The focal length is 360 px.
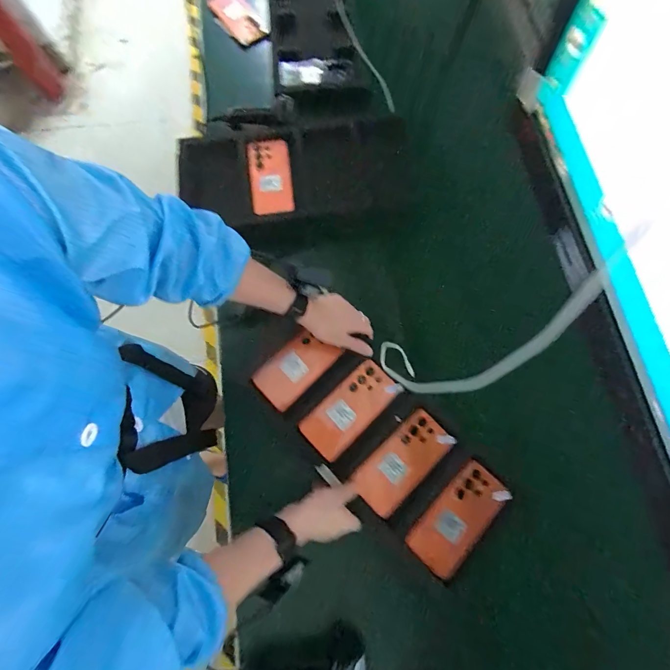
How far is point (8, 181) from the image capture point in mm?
243

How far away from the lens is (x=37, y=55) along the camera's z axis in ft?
4.935

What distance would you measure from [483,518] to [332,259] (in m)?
0.536

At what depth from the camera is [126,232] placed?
0.324 meters

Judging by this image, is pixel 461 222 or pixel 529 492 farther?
pixel 461 222

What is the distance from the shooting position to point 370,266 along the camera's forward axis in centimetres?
72.5

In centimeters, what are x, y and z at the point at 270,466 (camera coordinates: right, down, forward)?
(-11.4, 23.2, 62.9)

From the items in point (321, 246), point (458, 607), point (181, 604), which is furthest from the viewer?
point (321, 246)

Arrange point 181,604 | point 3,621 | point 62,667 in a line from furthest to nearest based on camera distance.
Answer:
1. point 181,604
2. point 62,667
3. point 3,621

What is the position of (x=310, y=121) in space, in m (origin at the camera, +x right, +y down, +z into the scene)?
(-0.051, -0.446, 0.746)

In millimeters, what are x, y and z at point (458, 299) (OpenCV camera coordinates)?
(234, -68, 679)

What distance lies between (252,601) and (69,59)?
2.248m

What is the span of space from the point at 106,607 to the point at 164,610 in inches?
1.93

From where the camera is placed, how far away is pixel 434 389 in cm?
33.1

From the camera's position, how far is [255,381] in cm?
61.0

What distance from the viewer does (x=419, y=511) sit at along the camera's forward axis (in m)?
0.569

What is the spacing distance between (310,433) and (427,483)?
0.690 feet

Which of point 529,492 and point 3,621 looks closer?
point 3,621

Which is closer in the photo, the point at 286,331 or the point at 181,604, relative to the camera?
the point at 181,604

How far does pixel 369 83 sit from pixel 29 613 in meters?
0.986

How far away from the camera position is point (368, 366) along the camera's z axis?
2.027 ft

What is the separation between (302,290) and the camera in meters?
0.498

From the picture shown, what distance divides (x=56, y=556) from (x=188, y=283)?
0.266m
